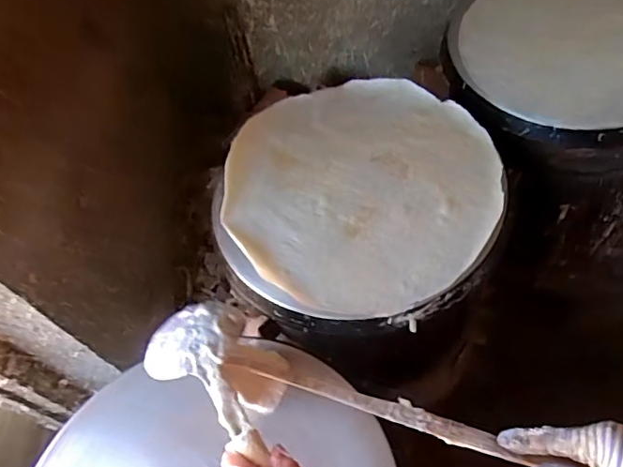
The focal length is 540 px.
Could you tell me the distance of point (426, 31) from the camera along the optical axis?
117.1cm

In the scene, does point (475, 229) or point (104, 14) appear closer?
point (475, 229)

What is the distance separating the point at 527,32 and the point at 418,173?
0.33 meters

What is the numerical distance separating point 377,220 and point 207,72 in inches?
28.86

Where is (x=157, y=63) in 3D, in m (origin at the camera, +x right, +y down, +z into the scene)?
(-0.305, -0.342, 1.191)

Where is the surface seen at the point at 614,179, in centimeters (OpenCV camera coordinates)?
(46.8, -8.4, 79.1)

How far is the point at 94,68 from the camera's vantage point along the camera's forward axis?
1021 millimetres

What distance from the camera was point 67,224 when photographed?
884 mm

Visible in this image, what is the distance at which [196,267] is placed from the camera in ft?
4.05

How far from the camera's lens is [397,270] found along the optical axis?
0.62 metres

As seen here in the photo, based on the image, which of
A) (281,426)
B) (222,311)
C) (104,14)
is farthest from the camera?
(104,14)

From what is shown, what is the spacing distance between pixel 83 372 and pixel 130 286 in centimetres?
17.0

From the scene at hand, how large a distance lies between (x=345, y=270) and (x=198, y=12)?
756 millimetres

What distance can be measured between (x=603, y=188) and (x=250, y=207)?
540 millimetres

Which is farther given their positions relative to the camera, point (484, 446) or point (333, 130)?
point (333, 130)

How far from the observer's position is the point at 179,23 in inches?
46.00

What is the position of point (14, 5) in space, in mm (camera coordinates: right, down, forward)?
(-391, -302, 819)

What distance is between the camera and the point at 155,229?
1170mm

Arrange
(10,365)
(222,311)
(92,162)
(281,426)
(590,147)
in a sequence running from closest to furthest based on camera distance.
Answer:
(222,311), (281,426), (590,147), (10,365), (92,162)

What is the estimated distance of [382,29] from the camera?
1183 mm

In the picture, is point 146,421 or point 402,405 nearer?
point 402,405

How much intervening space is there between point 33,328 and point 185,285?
0.41 metres

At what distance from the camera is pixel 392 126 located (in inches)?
29.52
